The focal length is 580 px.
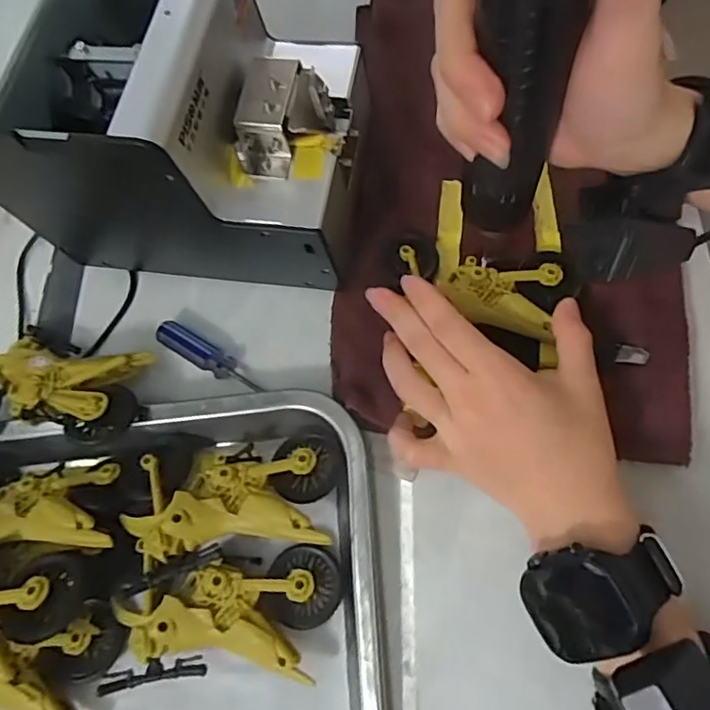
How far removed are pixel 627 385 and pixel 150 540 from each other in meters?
0.26

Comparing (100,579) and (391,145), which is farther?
(391,145)

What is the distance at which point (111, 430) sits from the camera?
0.34 m

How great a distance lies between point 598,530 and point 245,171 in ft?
0.80

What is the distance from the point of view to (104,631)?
0.979ft

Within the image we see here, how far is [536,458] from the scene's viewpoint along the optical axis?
0.896 feet

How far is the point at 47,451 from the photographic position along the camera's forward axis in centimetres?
35.3

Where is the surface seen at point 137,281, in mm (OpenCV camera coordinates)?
(-141, -50, 385)

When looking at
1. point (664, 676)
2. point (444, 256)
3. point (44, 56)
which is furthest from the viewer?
point (444, 256)

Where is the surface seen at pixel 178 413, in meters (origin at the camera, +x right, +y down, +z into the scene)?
(-0.099, 0.032, 0.339)

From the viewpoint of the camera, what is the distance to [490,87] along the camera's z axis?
19.2 centimetres

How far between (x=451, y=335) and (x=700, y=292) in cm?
15.2

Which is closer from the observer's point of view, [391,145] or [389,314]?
[389,314]

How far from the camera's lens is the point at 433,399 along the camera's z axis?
30.3 cm

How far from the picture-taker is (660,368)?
0.31 meters

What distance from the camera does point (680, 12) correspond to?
56.82 inches

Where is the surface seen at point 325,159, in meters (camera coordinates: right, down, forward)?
(-0.016, -0.104, 0.302)

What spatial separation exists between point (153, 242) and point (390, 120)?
172mm

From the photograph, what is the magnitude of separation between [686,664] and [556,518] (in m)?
0.07

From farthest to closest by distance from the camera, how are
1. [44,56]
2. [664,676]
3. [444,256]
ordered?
[444,256] → [44,56] → [664,676]

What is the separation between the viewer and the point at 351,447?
31.9cm

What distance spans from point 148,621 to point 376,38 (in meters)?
0.39

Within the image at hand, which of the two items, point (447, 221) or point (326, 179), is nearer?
point (326, 179)
